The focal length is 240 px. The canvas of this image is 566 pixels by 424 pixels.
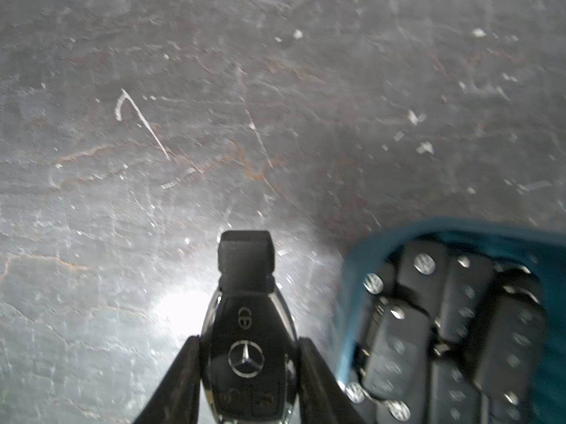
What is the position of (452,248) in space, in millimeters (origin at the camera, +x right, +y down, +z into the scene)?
(122, 25, 191)

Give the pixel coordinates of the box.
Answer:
(352, 264)

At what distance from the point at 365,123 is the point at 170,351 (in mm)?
244

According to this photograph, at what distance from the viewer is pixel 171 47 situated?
0.630ft

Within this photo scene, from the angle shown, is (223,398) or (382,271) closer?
(223,398)

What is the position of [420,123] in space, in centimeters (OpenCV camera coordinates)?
(10.7, -6.5, 20.3)

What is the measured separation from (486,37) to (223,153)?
0.220m

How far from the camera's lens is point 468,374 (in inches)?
7.00

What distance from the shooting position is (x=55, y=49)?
0.187 metres

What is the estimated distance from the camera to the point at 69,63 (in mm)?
188

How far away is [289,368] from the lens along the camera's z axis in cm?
8.3

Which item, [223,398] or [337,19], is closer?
[223,398]

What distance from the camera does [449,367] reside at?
0.188 metres

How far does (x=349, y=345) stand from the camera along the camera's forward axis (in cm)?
13.8

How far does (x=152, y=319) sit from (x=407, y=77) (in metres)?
0.282

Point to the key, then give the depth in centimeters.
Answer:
(245, 323), 8.2 centimeters

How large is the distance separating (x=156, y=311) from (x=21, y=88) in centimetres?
22.5

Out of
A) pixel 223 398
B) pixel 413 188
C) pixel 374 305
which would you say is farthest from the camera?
pixel 413 188

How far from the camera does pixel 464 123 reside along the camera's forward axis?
0.205 metres
